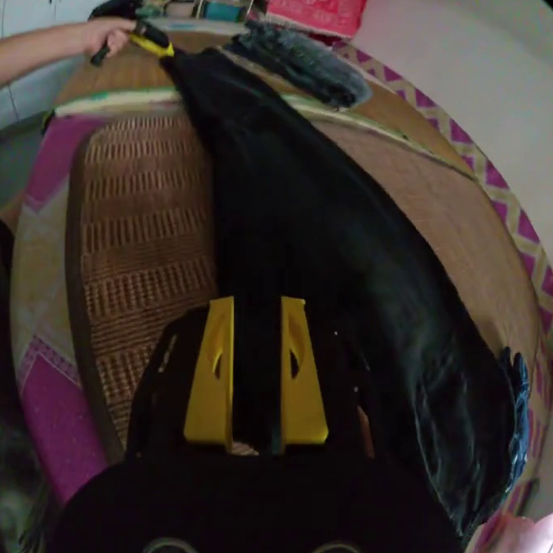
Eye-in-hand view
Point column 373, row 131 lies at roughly 70.7 centimeters from the camera.
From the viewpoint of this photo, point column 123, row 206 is 23.8 centimeters away.
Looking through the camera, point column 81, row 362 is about 15.7 centimeters away.
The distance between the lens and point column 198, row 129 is 35.3 centimeters.
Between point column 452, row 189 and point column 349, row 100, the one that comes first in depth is point column 349, row 100.
